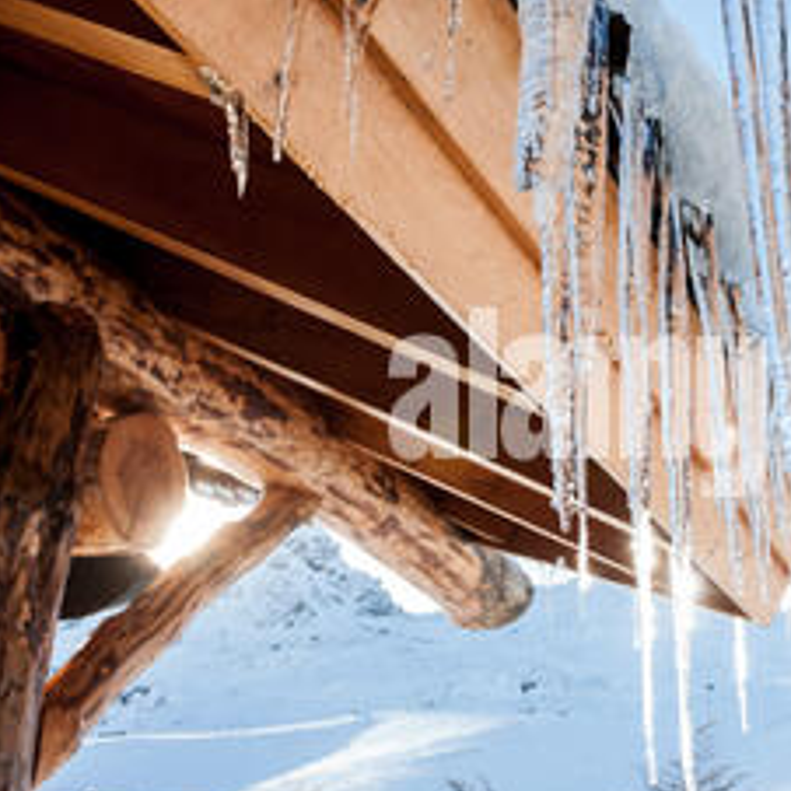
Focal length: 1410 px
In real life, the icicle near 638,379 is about 3 ft long.
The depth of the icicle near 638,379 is 6 ft.
